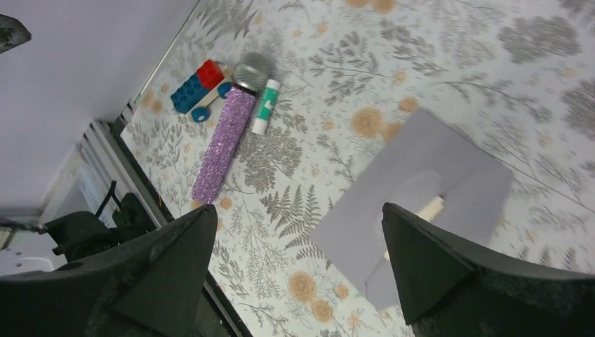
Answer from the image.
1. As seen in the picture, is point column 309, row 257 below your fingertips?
Yes.
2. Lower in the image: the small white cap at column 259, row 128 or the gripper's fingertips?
The gripper's fingertips.
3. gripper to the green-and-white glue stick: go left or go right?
Left.
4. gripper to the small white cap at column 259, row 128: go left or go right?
Left.
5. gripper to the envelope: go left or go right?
Right.
